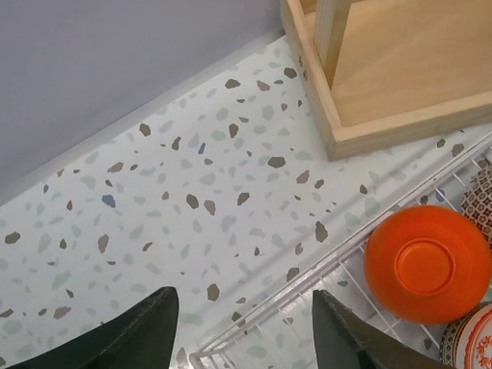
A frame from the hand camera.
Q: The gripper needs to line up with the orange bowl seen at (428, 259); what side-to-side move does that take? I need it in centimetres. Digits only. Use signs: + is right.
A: +14.4
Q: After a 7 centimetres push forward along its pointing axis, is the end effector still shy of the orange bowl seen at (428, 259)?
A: yep
